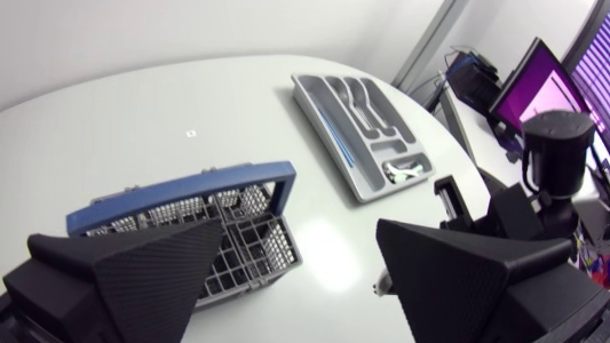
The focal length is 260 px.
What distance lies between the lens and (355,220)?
48.5 centimetres

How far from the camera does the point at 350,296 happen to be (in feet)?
1.277

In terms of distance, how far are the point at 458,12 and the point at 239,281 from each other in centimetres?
95.8

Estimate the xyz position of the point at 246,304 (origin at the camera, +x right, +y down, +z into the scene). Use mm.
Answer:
(-82, 193, 332)

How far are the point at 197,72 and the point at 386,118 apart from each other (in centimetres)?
54.0

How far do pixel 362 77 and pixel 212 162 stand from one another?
51.5 cm

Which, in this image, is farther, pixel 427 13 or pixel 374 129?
pixel 427 13

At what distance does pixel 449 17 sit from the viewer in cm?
66.3

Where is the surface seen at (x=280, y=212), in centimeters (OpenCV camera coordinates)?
(-2.8, 4.7, 29.6)

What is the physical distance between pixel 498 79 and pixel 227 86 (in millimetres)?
1298

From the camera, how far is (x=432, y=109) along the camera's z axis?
1395 millimetres

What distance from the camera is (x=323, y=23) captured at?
76.7 cm

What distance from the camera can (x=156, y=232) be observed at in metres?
0.065

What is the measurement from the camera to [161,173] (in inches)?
15.86

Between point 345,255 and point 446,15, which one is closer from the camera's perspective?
point 345,255

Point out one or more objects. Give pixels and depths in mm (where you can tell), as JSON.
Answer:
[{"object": "basket", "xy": [255, 252], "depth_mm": 283}, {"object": "grey drawer organizer", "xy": [362, 133]}]

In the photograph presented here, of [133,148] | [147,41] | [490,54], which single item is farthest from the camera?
[490,54]

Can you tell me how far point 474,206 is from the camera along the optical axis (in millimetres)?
652
